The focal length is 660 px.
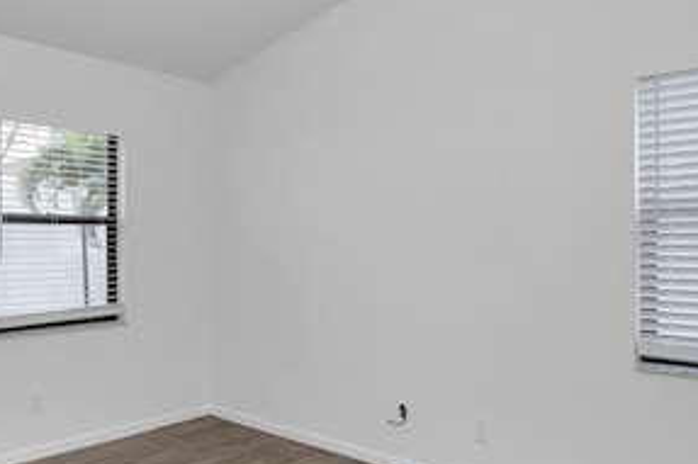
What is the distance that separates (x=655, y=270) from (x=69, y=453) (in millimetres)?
3374

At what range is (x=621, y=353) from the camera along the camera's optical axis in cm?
311

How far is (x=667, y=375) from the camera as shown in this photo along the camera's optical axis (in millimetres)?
2995

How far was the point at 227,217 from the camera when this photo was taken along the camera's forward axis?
4797 millimetres

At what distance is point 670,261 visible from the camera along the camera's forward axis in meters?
3.04

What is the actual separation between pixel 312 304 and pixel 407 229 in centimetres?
88

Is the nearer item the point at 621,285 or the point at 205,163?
the point at 621,285

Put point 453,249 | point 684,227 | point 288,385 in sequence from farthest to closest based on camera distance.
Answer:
1. point 288,385
2. point 453,249
3. point 684,227

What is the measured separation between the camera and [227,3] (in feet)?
12.7

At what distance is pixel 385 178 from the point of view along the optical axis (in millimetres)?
3926

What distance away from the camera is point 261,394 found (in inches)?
179

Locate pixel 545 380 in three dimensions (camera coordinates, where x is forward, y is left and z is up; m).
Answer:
(3.30, -0.92, -0.72)

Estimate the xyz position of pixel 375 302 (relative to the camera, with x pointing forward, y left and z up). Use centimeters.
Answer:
(395, -13, -43)

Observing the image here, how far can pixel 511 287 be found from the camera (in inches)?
134

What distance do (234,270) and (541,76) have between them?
2456 mm

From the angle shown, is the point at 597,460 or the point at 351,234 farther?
the point at 351,234

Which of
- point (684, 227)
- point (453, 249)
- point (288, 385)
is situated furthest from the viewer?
point (288, 385)

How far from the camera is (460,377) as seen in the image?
358 centimetres

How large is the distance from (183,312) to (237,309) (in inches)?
15.7

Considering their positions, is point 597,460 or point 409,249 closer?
point 597,460

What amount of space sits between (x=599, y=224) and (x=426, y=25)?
1.45m

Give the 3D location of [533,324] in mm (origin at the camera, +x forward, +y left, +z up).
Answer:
(3341, -872, -459)

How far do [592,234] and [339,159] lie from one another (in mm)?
1590
